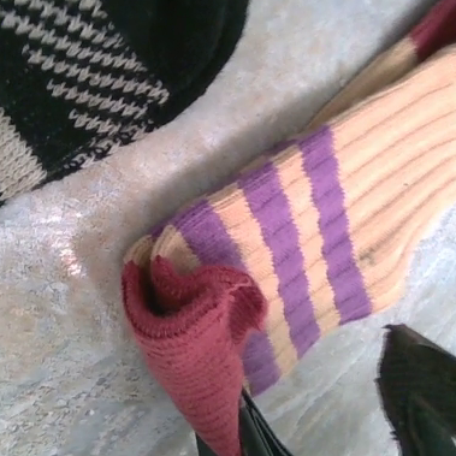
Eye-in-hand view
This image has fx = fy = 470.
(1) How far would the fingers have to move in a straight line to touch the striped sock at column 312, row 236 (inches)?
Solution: 2.9 inches
